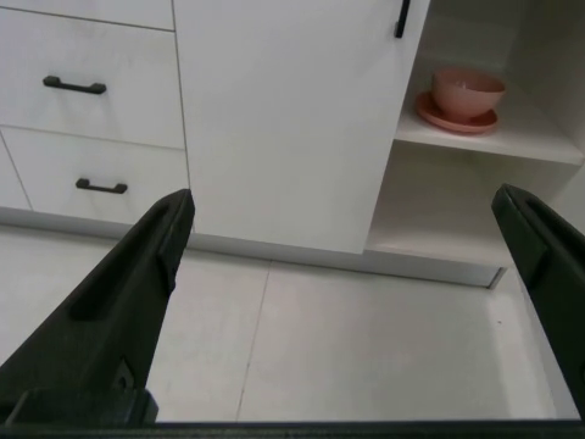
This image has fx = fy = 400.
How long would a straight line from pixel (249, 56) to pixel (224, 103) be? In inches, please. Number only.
3.7
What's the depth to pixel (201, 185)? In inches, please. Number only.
32.6
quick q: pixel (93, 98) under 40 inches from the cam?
yes
